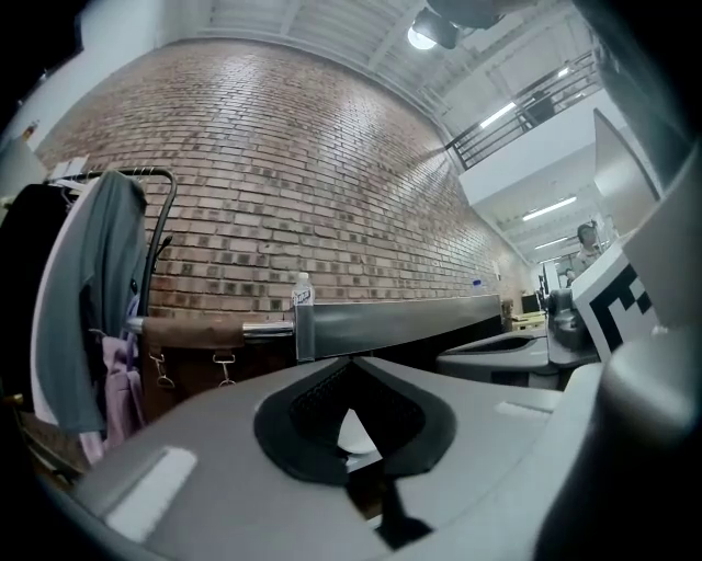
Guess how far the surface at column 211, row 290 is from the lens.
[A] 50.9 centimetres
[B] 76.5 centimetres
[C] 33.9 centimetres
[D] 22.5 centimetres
A
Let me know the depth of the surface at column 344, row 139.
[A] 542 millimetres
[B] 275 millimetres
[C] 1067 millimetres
C
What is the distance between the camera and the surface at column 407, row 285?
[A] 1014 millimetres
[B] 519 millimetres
A
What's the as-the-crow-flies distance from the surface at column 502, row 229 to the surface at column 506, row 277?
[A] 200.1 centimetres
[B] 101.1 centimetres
B
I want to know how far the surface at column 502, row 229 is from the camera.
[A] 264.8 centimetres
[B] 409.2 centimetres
A
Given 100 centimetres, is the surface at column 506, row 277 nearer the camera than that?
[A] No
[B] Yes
A
